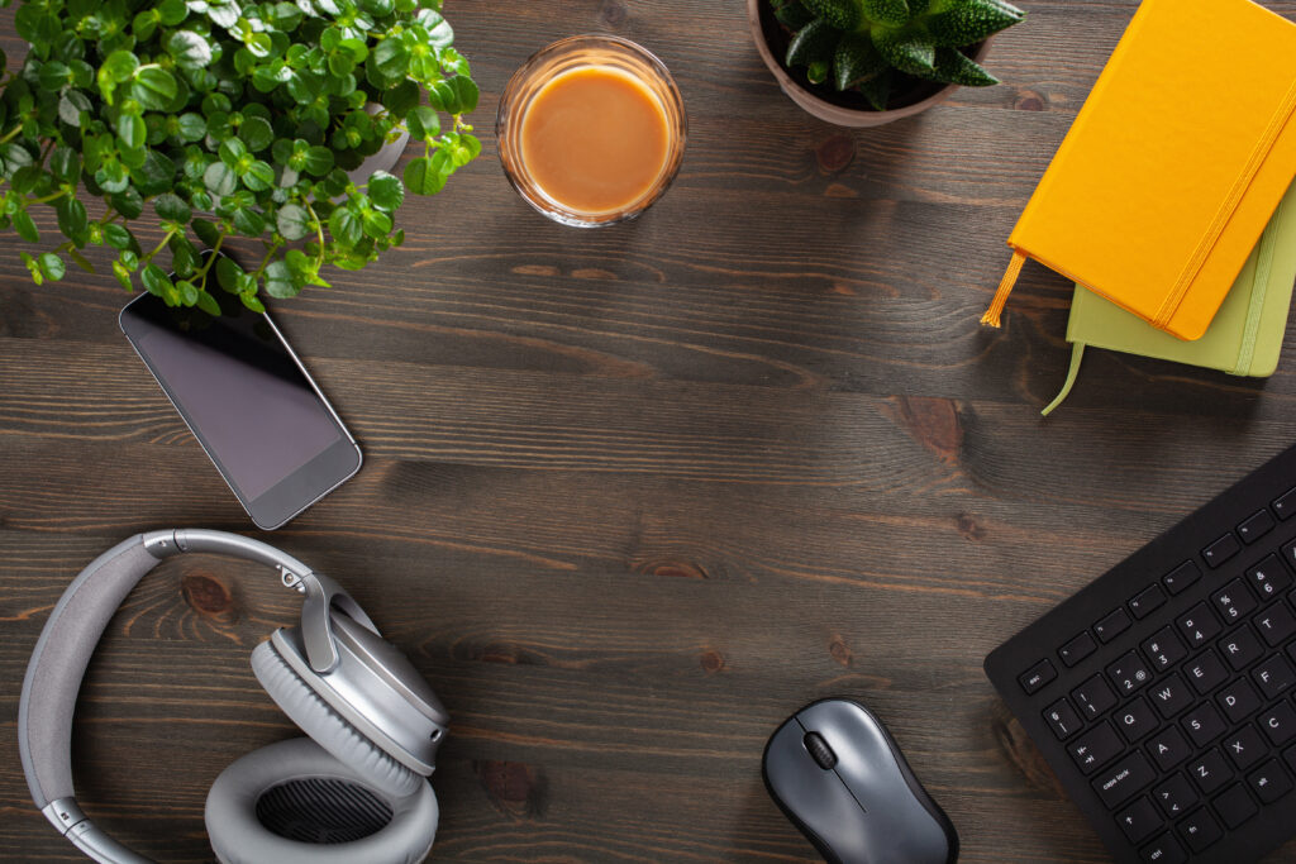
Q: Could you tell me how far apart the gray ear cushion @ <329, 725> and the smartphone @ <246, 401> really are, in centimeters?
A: Roughly 16.6 centimeters.
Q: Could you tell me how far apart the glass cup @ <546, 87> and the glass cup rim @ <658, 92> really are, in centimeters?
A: Roughly 5.0 centimeters.
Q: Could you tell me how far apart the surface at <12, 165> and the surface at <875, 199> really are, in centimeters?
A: Roughly 35.6 centimeters.
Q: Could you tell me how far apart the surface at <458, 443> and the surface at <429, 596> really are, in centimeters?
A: Roughly 7.7 centimeters.
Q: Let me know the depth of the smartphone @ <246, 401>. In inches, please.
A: Maybe 20.0 inches.
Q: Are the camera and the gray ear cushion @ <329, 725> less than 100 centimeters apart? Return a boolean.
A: True
